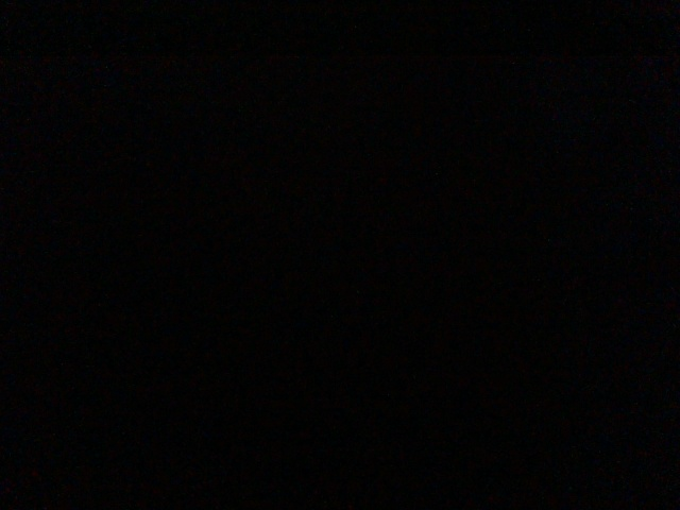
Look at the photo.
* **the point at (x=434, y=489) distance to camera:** 4.9 cm
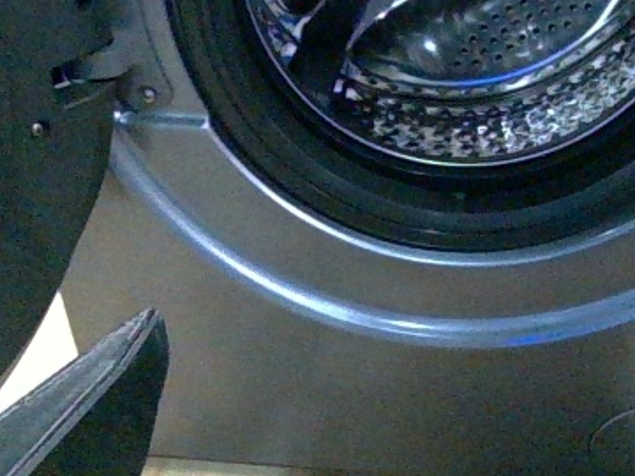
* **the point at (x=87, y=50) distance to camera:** 40.4 cm
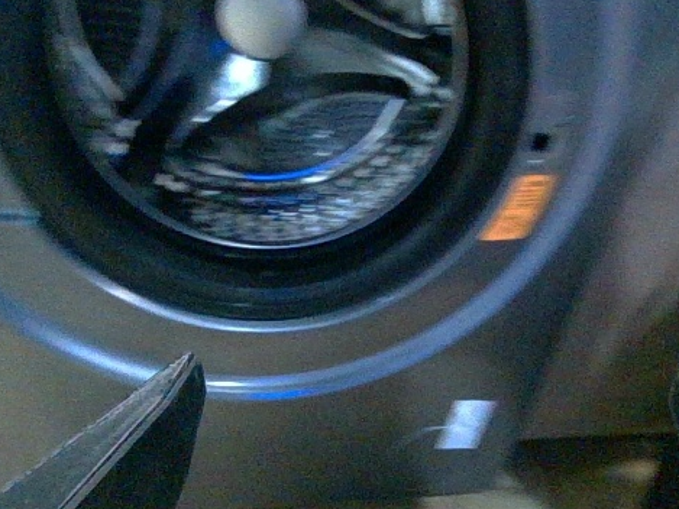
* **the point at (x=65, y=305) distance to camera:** 47.2 cm
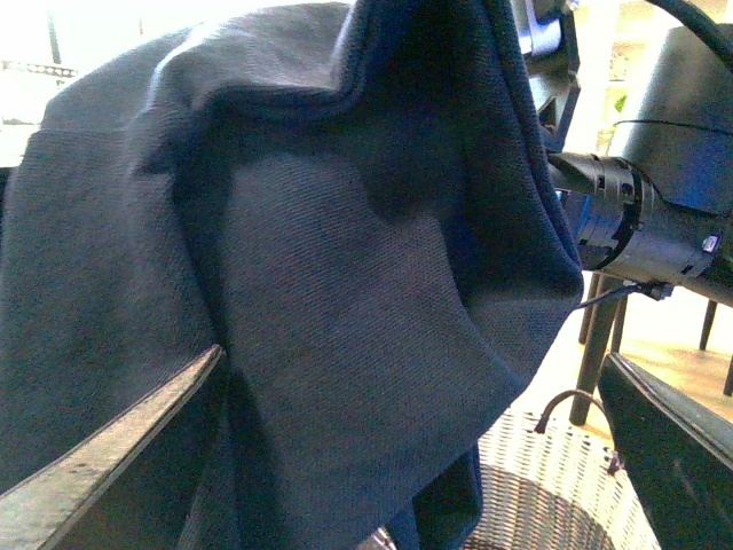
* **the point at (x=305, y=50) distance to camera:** 12.1 cm
